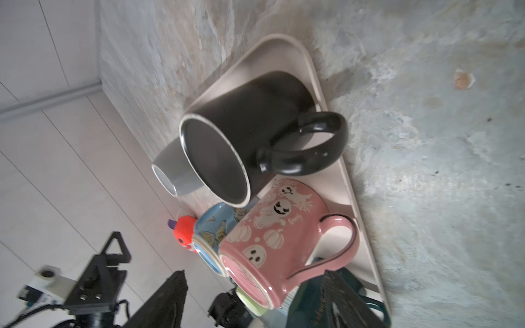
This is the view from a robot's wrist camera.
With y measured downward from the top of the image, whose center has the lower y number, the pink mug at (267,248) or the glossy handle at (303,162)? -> The glossy handle
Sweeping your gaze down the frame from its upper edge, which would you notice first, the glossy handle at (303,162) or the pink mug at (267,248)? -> The glossy handle
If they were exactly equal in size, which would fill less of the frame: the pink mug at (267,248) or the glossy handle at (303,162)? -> The pink mug
